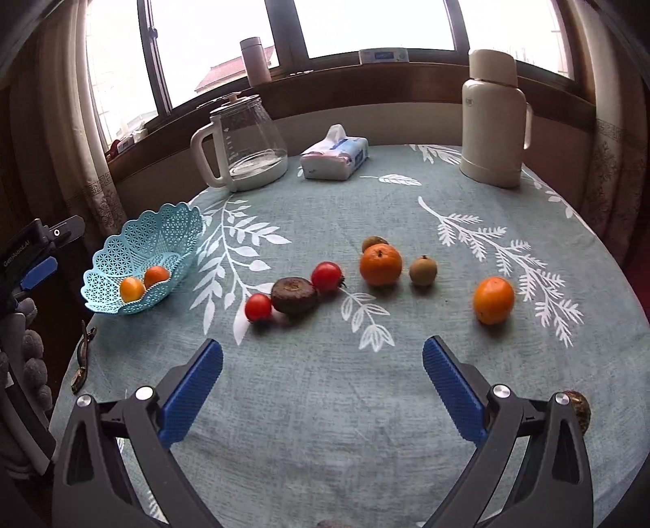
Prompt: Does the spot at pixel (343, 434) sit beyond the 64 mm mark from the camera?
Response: Yes.

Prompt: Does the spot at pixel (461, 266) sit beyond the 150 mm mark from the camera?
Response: Yes.

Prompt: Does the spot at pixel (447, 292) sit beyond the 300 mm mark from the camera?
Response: No.

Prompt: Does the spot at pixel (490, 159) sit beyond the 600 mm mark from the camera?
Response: No.

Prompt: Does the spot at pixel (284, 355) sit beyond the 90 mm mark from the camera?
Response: Yes.

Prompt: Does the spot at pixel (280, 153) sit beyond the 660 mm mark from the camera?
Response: No.

